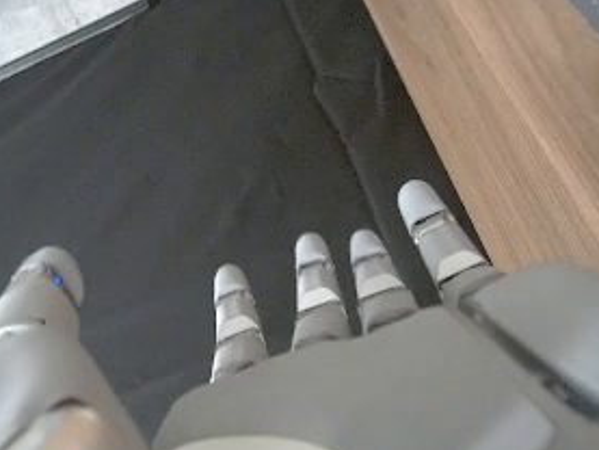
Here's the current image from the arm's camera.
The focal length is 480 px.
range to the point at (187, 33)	80.4 centimetres
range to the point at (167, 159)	65.1 centimetres
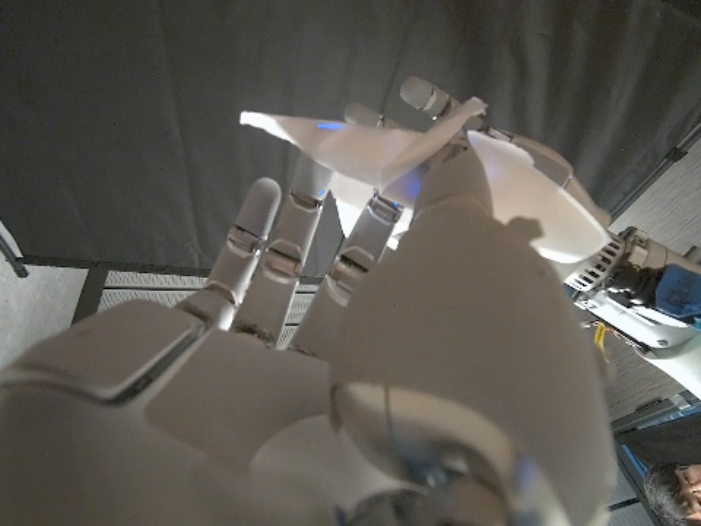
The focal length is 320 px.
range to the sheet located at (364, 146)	13.0 centimetres
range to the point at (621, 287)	20.5 centimetres
